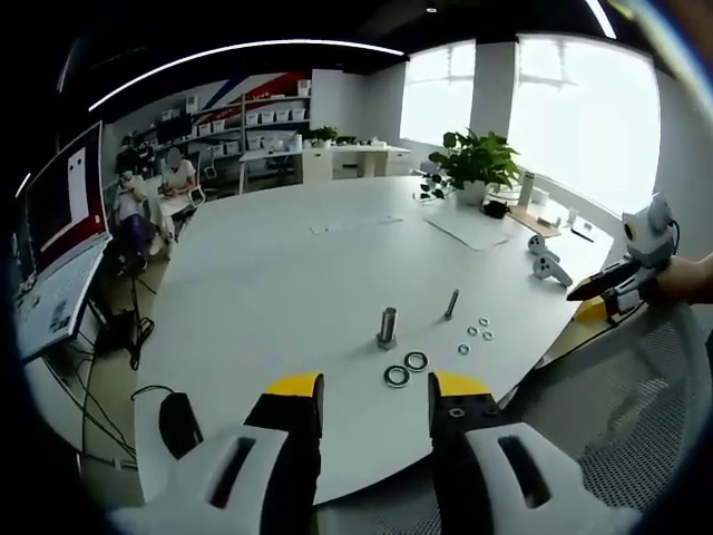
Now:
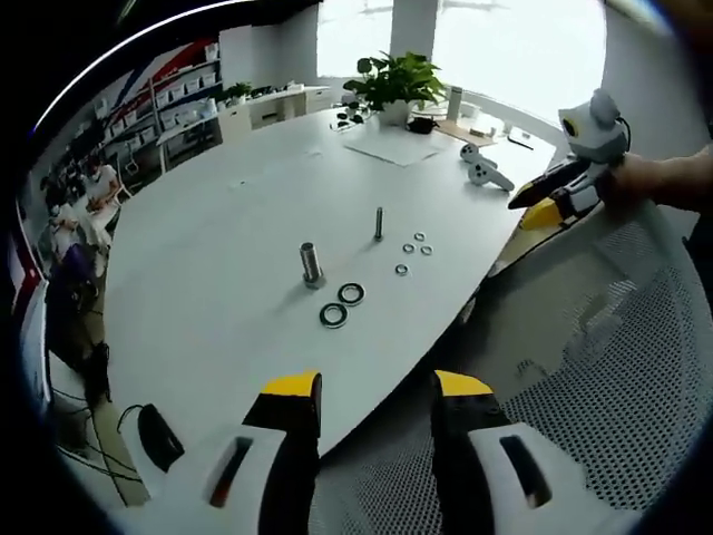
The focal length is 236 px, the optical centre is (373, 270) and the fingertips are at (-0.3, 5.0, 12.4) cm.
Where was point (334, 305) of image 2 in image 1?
[399, 368]
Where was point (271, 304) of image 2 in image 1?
[338, 351]
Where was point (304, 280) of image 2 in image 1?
[377, 339]
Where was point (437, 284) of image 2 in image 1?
[491, 368]
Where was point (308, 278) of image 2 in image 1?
[381, 338]
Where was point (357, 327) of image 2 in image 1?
[415, 391]
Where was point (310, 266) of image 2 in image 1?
[386, 329]
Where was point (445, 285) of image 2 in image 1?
[497, 370]
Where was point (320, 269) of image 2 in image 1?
[394, 333]
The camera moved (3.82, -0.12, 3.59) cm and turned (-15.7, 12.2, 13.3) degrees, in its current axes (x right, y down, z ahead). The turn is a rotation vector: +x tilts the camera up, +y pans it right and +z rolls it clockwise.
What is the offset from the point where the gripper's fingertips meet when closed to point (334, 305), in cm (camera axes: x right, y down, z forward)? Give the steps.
Same point in image 1: (399, 368)
Lens distortion: too large to triangulate
Depth ≈ 30.3 cm
Right of the camera = (x - centre x) × depth / focal length = (334 - 373) × 30.3 / 236 = -5.0 cm
Down from the camera = (y - centre y) × depth / focal length = (305 - 270) × 30.3 / 236 = 4.5 cm
Offset = (right, down, depth) - fingertips = (-5.0, 4.5, 30.3) - (-0.3, 5.0, 12.4) = (-4.7, -0.5, 17.9) cm
Would the fingertips close on that exact spot? no
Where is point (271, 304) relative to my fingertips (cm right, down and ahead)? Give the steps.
Same point in image 1: (338, 351)
Lens distortion: too large to triangulate
Depth ≈ 30.1 cm
Right of the camera ≈ -14.1 cm
Down from the camera ≈ 4.7 cm
Offset = (right, down, depth) - fingertips = (-14.1, 4.7, 30.1) - (-0.3, 5.0, 12.4) = (-13.8, -0.3, 17.7) cm
Would the fingertips close on that exact spot? no
